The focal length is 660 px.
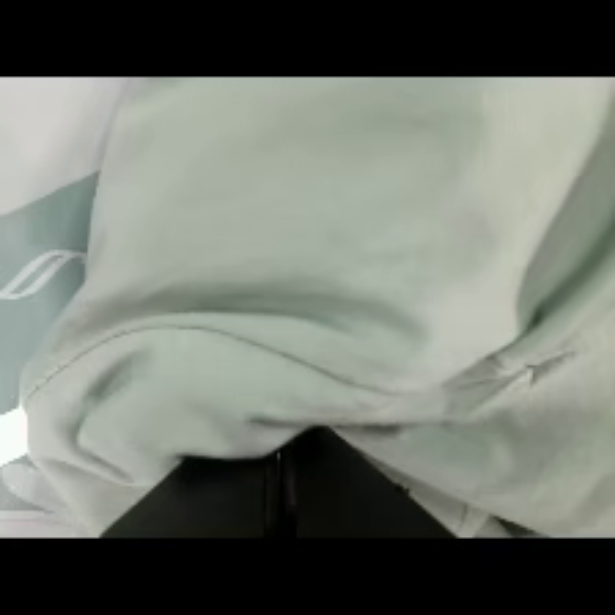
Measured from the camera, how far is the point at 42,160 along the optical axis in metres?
0.160

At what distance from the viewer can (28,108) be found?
0.153m

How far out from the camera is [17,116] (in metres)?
0.153

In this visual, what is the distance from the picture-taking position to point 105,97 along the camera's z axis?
0.155m
